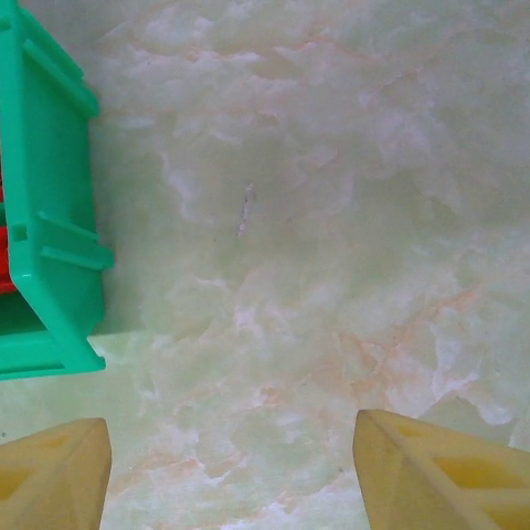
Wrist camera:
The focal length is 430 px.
The approach-axis offset between the TCP and the green bin at column 27, row 334 is 93 millimeters.
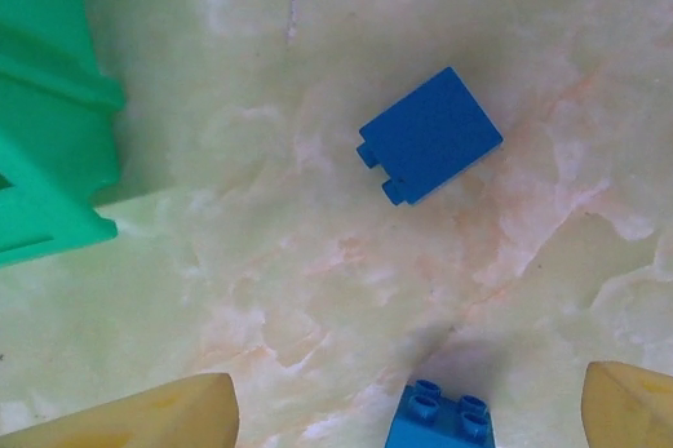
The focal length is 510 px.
The approach-axis offset between the TCP and the blue Lego brick at column 437, row 132 is 94 millimeters.
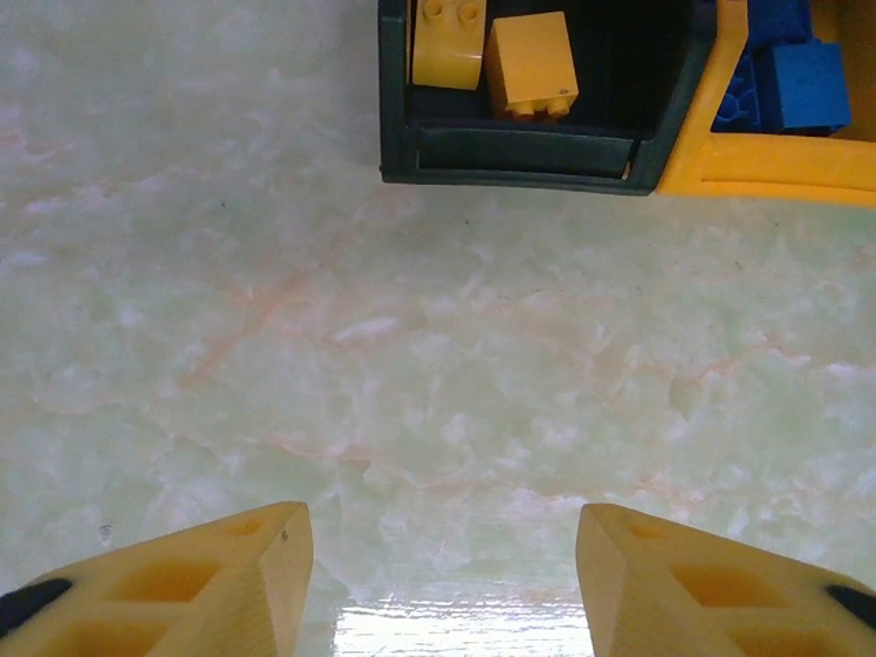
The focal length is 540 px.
The approach-axis offset between the TCP and the orange bin at column 831, row 170 is 170 millimeters.
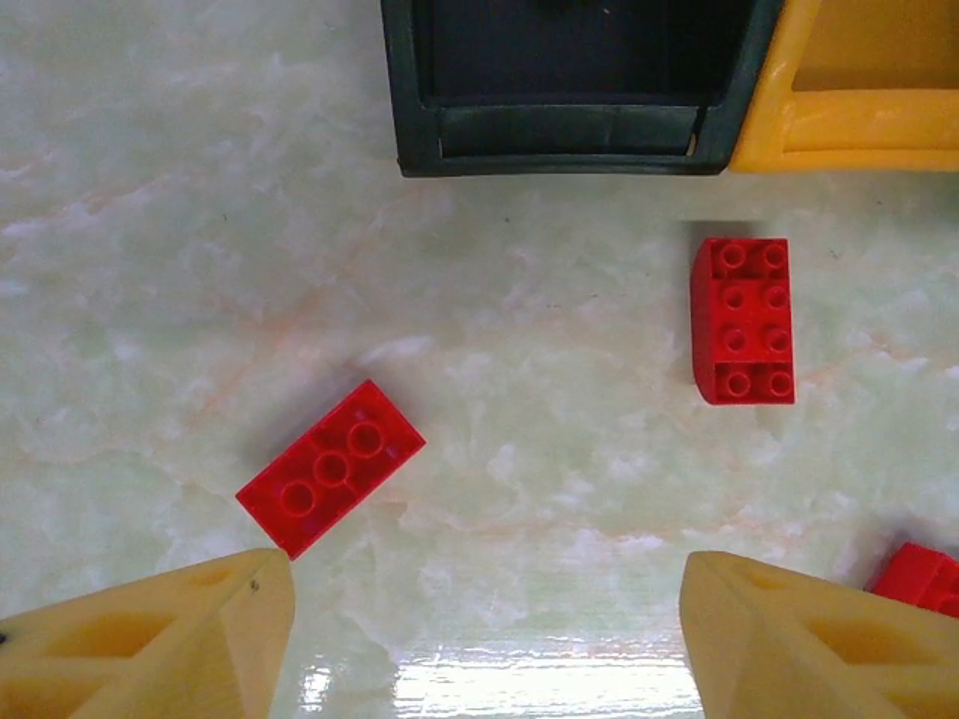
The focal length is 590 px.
The approach-axis offset between the TCP and the black bin at column 550, row 71 is 203 millimeters.
